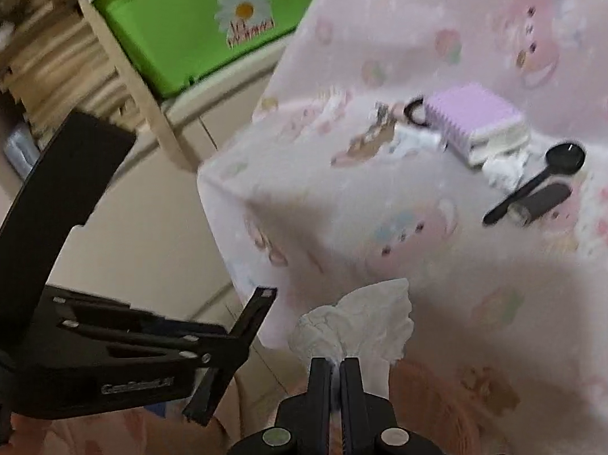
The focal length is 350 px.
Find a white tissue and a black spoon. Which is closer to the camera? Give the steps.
White tissue: at (370, 324), depth ≈ 14.6 cm
Black spoon: at (566, 158), depth ≈ 20.5 cm
Comparison: 14.6 < 20.5
Closer to the camera: white tissue
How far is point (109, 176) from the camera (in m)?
0.096
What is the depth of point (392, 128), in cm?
29.0
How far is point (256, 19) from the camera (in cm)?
49.3
